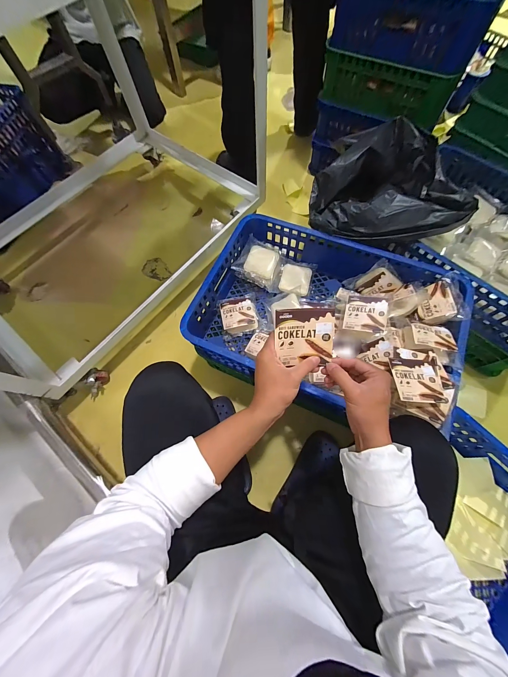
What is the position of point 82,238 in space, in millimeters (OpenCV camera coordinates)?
(-744, -433, 1077)

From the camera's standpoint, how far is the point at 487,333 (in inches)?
26.77

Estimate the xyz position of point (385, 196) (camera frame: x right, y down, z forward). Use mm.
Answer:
(323, -349, 612)

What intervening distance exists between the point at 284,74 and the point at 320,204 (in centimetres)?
141.5

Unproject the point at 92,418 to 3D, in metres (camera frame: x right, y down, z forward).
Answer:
(-0.519, 0.258, 0.801)

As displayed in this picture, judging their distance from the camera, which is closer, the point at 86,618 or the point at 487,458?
the point at 86,618

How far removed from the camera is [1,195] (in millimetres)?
983

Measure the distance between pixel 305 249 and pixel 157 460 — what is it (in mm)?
649

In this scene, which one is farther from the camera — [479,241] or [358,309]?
[479,241]

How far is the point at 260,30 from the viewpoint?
556 millimetres

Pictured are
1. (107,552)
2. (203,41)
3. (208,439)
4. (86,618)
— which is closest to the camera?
(86,618)

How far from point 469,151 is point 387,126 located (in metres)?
0.379

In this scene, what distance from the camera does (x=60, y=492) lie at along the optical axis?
644 mm

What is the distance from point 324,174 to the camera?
2.160ft

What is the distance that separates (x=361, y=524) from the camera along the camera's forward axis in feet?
1.084

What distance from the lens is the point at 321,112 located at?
94.1 cm

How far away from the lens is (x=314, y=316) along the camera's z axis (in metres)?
0.365

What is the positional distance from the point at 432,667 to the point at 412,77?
1.244m

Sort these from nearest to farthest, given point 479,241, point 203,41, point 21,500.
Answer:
point 21,500 < point 479,241 < point 203,41

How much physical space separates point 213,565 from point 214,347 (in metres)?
0.399

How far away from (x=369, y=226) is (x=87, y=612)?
29.84 inches

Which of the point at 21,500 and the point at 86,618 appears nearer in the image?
the point at 86,618

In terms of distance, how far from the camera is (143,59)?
1163mm
